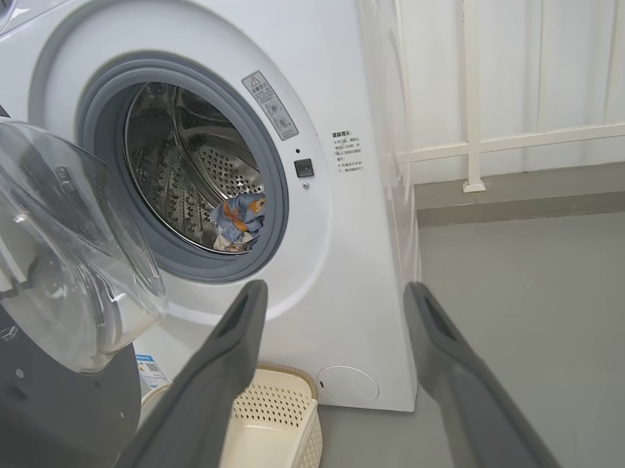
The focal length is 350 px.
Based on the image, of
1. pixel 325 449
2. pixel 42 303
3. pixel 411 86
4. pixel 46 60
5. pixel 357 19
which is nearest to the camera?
pixel 42 303

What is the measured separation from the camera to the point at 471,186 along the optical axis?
1.08 m

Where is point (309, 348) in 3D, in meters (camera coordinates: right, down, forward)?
(-0.003, 0.176, 0.531)

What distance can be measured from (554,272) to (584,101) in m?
0.53

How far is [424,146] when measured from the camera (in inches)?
43.09

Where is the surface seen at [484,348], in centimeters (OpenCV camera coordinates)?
(33.0, 21.9, 64.4)

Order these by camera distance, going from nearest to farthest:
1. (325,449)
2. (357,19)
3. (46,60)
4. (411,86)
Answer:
(357,19) → (46,60) → (325,449) → (411,86)

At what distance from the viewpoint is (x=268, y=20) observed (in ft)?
1.10

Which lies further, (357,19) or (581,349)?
(581,349)

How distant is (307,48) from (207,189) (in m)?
0.53

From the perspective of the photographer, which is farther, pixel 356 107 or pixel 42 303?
pixel 356 107

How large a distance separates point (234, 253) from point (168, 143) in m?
0.29

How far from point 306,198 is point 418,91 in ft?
2.58

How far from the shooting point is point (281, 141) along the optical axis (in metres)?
0.41

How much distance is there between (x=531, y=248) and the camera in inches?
35.60

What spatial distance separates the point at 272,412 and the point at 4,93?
0.62m

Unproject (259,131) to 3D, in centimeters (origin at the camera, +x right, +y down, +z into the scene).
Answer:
(-6.0, -11.9, 40.4)

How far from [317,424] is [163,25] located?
0.53m

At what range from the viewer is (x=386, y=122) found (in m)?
0.41

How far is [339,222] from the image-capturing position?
41.7 centimetres

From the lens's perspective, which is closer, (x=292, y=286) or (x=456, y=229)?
(x=292, y=286)

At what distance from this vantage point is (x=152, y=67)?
0.40 metres

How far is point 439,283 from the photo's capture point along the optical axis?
85.5 cm
